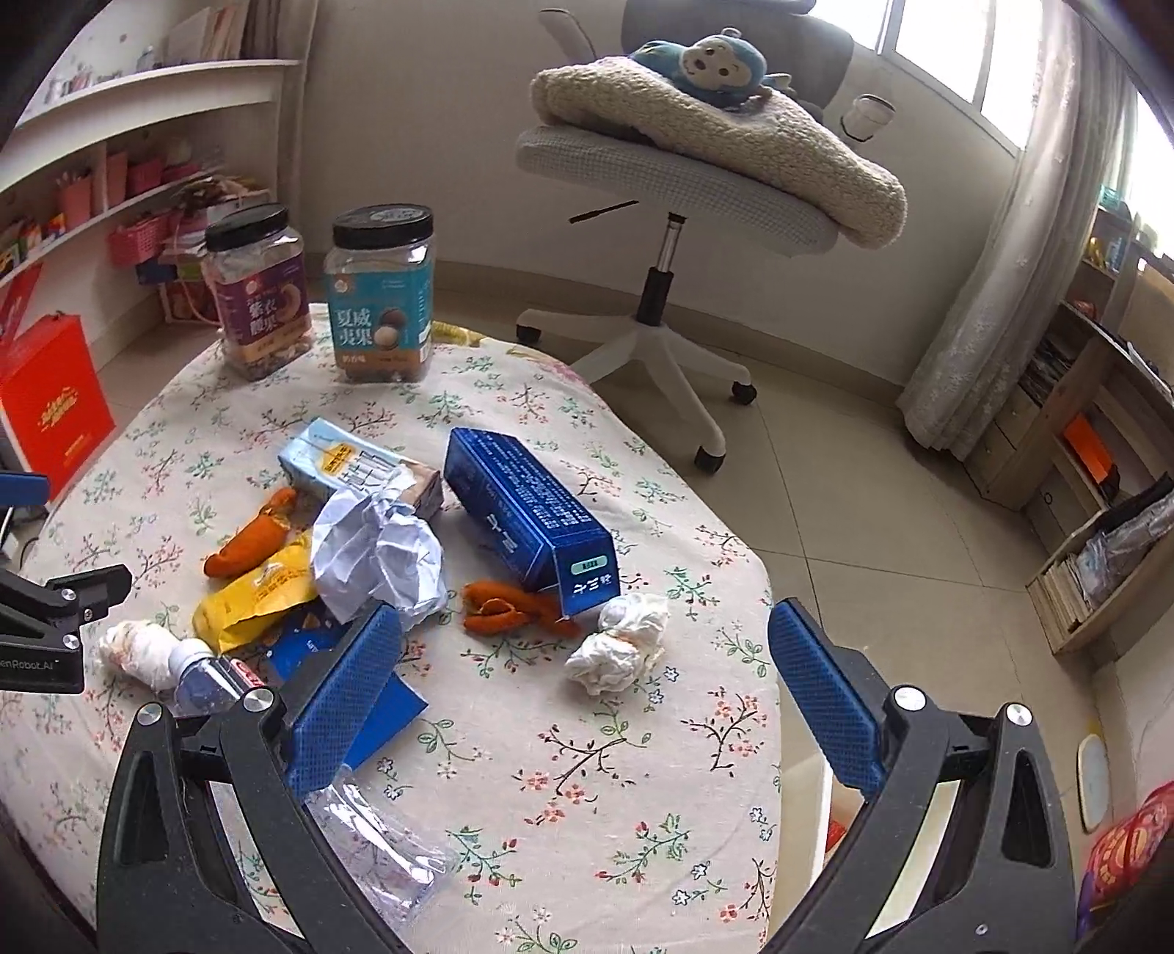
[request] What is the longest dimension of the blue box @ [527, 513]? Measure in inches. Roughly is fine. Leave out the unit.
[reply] 6
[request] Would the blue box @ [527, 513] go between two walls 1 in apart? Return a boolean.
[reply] false
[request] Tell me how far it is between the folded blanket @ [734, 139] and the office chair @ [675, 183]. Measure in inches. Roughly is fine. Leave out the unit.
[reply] 4
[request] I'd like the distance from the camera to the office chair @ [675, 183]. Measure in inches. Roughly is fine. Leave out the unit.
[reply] 19
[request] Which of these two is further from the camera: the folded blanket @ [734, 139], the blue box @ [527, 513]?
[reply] folded blanket
